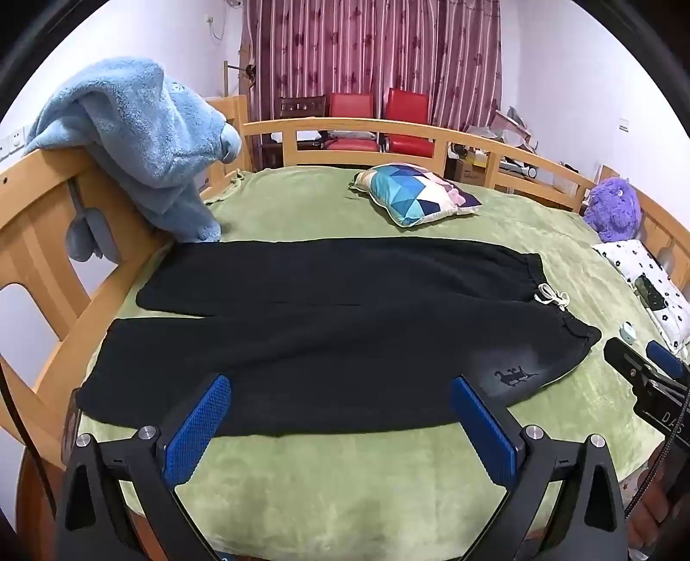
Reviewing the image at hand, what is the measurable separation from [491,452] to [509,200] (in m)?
1.214

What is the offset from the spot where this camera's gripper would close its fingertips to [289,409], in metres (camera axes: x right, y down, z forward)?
(-0.059, 0.093, 0.158)

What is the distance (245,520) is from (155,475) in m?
0.244

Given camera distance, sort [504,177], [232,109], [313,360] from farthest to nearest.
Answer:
[504,177], [232,109], [313,360]

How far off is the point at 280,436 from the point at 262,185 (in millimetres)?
901

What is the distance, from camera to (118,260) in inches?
17.72

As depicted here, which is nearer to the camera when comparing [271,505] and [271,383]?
[271,505]

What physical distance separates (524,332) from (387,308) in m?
0.250

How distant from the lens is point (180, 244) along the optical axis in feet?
1.854

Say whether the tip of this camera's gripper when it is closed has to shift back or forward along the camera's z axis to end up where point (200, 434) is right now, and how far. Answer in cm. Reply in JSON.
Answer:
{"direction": "back", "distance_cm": 5.5}

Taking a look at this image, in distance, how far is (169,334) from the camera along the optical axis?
0.367 metres

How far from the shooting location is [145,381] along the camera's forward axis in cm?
30.3

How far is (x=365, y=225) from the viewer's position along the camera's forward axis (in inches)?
26.53

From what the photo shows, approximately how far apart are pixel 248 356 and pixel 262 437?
117mm

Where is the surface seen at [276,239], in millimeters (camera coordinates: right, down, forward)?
(-154, -147, 618)

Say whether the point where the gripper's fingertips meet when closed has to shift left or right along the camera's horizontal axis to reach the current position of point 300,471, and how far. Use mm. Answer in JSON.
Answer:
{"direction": "left", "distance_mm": 43}

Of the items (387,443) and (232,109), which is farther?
(232,109)

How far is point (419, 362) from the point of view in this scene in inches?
13.83

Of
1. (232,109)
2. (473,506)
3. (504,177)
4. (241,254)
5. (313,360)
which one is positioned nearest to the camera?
(473,506)

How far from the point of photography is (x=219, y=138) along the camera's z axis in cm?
44.1

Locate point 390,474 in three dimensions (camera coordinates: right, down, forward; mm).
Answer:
(56, 194, 246)

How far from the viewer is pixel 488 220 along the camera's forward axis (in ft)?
2.522

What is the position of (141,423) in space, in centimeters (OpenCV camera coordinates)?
(-26.8, 16.6, 25.5)

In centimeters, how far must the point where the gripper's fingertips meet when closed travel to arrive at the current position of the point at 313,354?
23.2

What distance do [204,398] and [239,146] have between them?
1.871 feet

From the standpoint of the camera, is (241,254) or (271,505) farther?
(241,254)

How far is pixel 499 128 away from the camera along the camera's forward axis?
1.632 m
